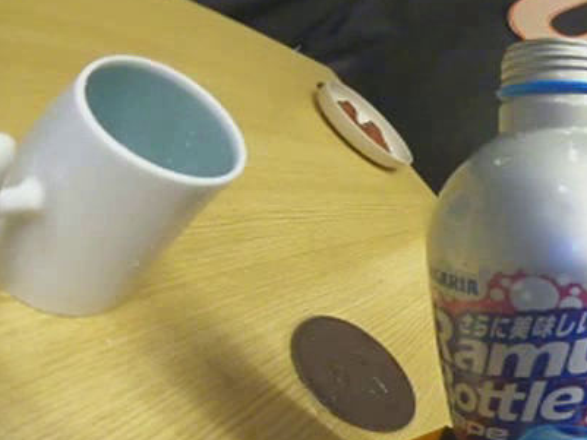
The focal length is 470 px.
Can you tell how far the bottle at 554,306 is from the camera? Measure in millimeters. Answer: Around 81mm.
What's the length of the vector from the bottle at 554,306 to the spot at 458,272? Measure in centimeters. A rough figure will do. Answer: Straight line: 2cm.
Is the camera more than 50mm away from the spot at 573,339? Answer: Yep
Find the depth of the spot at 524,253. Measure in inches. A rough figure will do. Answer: Depth: 3in.
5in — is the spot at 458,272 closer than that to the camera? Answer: Yep
